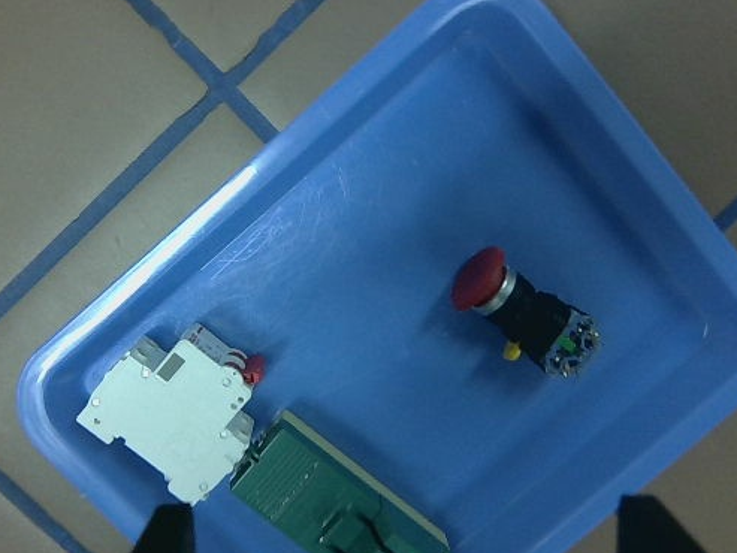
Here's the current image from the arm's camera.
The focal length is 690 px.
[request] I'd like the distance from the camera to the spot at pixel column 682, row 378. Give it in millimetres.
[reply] 392 mm
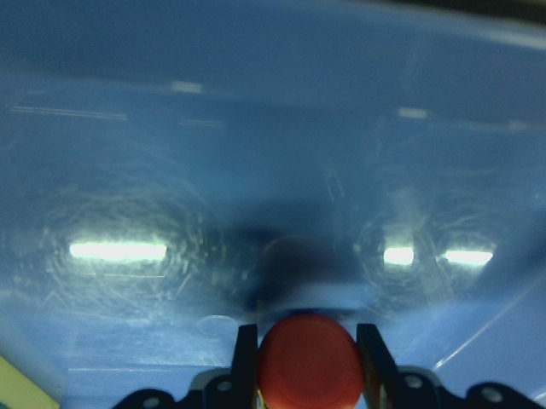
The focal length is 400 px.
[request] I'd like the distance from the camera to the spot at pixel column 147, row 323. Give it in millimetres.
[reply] 153 mm
